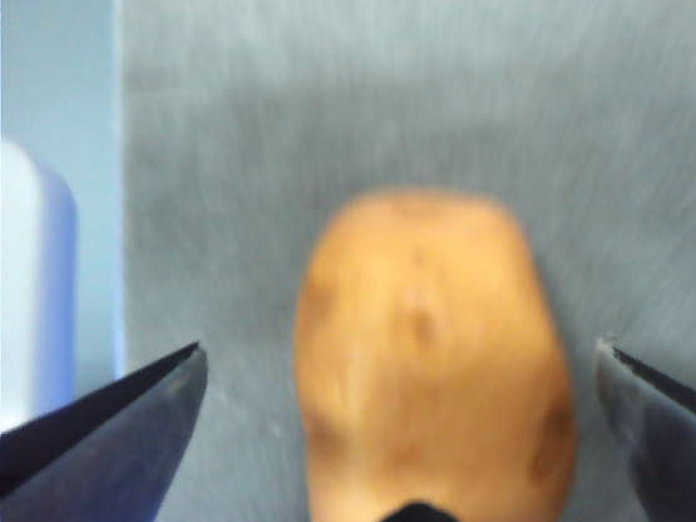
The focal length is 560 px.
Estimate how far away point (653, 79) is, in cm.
18.7
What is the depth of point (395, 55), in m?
0.193
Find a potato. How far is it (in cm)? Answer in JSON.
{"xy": [433, 363], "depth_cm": 10.9}
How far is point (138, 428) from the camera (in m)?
0.099
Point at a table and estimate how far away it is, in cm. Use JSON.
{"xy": [376, 74], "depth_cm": 19.1}
